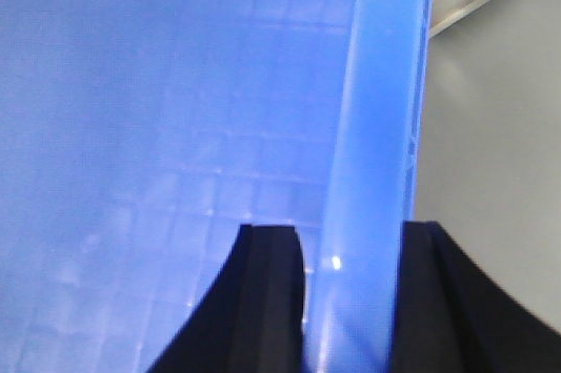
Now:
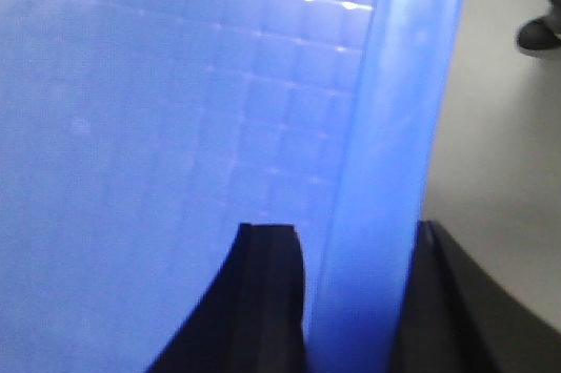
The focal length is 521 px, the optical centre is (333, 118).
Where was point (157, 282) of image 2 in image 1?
[140, 252]
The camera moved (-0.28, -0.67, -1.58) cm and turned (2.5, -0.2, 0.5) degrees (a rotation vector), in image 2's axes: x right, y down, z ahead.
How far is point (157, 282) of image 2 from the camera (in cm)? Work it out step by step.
Same point in image 1: (140, 252)
Lens distortion: small
Without the rotation = (140, 252) rotated by (-2.5, 0.2, -0.5) degrees = (141, 278)
Parallax in x = 141 - 157 = -16 px
Pixels from centre = 141 - 333 = -192 px
Depth = (focal length * move right - pixels from centre * move ahead) / parallax = (521 * (-0.28) - (-192) * (-1.58)) / (-16) = (-145.88 - 303.36) / (-16) = -449.24 / (-16) = 28.1 cm
